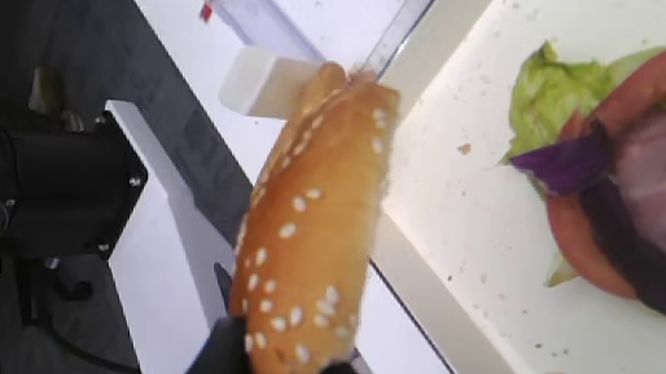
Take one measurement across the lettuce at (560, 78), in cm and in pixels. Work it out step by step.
Real span ≈ 2.9 cm
Opposite edges: (536, 50), (590, 112)
Span in the image = sqrt((590 - 536)^2 + (112 - 50)^2) = 82 px
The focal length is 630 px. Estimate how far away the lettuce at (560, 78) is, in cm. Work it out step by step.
Depth = focal length * real span / span in the image = 630 * 2.9 / 82 = 22.3 cm
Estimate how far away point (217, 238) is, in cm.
47.8
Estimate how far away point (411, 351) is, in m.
0.316
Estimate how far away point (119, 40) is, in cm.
196.3
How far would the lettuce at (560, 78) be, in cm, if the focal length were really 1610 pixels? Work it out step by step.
Depth = focal length * real span / span in the image = 1610 * 2.9 / 82 = 56.9 cm
